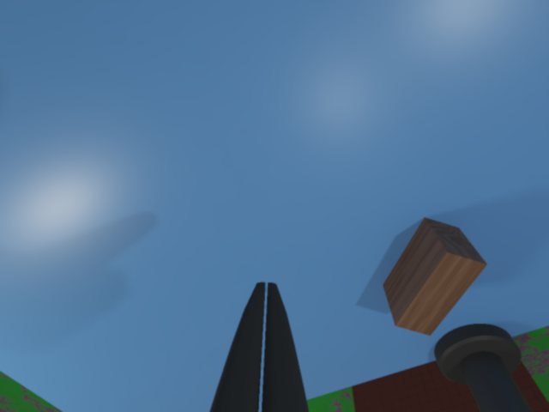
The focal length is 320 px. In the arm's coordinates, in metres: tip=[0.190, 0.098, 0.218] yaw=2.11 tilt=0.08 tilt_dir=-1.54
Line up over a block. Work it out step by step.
Block: pixel (431, 276)
Going straight down, the gripper lands at: (285, 162)
Offset right in the picture ≈ 0.134 m
Offset up in the picture ≈ -0.073 m
Picture right, in the arm's axes = (cos(yaw), sin(yaw)) = (cos(2.11), sin(2.11)) = (-0.513, 0.858)
Picture up, in the arm's axes = (-sin(yaw), cos(yaw)) = (-0.858, -0.513)
Move = offset right · picture right + offset up · picture up = 0.134 · (-0.513, 0.858) + (-0.073) · (-0.858, -0.513) = (-0.006, 0.152) m
New position = tip + move = (0.190, 0.098) + (-0.006, 0.152) = (0.184, 0.250) m
Length of the move = √((-0.006)² + 0.152²) = 0.152 m
Already lined up (within 0.02 m)? 0.152 ≥ 0.02, so no
